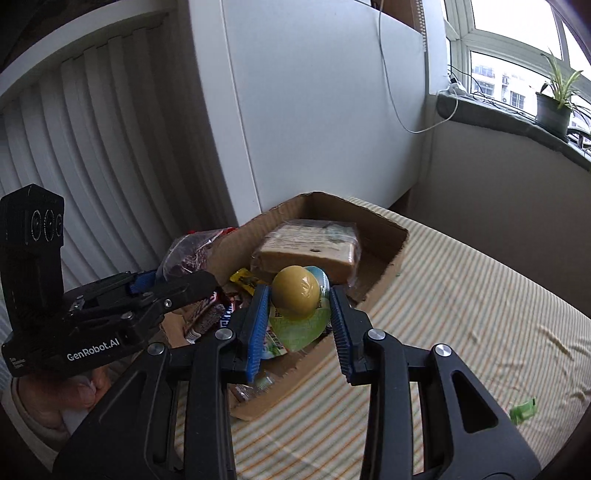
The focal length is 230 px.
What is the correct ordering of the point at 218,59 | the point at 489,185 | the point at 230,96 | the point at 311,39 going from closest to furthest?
1. the point at 218,59
2. the point at 230,96
3. the point at 311,39
4. the point at 489,185

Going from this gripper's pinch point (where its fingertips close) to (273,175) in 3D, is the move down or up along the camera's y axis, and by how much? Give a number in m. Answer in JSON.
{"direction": "up", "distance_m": 0.110}

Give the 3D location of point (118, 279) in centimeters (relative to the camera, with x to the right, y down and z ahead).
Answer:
(-14.0, 3.6, 13.4)

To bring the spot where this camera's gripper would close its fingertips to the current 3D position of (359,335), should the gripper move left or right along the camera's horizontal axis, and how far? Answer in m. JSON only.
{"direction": "right", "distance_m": 0.022}

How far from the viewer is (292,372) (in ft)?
0.439

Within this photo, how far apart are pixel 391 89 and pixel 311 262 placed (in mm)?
413

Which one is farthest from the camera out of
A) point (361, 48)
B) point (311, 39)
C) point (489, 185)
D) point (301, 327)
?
point (489, 185)

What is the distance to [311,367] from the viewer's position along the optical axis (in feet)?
0.557

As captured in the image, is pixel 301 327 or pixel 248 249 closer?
pixel 301 327

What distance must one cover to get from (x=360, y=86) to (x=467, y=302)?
36.7 centimetres

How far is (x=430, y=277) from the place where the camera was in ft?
0.809

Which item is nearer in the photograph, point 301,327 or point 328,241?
point 301,327

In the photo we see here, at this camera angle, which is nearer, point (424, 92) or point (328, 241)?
point (328, 241)

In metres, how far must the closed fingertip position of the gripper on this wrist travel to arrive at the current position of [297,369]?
0.059

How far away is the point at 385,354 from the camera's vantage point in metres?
0.064

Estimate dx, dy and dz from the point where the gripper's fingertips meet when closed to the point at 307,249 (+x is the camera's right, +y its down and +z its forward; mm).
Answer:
(11, -20, 110)

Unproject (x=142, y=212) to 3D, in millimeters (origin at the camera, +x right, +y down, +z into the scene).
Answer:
(-241, -33, 294)

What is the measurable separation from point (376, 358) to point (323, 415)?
13.7 centimetres

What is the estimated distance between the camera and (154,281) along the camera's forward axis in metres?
0.142

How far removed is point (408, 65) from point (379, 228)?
461 mm

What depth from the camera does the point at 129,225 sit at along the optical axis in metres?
0.286

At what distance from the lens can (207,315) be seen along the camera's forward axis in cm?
19.6

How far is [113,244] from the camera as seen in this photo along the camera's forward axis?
276 millimetres

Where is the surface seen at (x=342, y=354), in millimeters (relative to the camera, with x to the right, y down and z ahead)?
(17, 47, 77)

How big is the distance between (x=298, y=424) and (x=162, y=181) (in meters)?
0.353

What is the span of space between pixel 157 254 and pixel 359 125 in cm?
42.1

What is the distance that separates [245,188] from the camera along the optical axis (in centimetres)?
25.6
